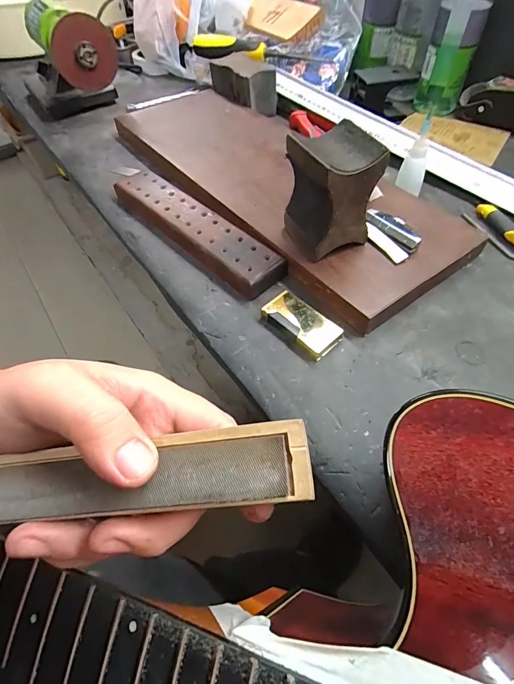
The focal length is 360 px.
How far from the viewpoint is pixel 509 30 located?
0.484m

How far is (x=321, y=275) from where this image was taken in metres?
0.330

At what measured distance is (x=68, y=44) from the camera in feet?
1.659

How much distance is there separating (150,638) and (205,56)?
0.763 metres

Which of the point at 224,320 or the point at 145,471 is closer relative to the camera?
the point at 145,471

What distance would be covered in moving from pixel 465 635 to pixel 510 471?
0.193ft

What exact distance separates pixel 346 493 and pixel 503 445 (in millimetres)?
129

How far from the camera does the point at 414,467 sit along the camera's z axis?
150 millimetres

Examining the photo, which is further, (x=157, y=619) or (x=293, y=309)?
(x=293, y=309)

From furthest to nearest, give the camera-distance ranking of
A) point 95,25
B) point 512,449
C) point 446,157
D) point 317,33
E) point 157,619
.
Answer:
point 317,33 → point 95,25 → point 446,157 → point 157,619 → point 512,449

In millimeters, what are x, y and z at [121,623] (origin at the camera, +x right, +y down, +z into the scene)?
(-63, 132, 171)

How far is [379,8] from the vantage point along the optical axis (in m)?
0.554

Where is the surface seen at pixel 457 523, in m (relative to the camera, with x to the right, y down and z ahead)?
(0.076, 0.069, 0.137)

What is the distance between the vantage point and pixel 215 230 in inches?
15.10

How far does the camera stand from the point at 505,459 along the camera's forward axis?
0.138 meters

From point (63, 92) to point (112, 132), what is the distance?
123mm

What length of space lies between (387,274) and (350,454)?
0.169 metres

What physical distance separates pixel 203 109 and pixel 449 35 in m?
0.365

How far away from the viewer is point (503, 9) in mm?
473

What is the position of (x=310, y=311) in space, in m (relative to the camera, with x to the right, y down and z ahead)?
(0.048, -0.027, 0.324)

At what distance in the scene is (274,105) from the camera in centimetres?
58.2

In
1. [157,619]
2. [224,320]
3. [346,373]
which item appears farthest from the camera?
[224,320]

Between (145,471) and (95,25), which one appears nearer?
(145,471)
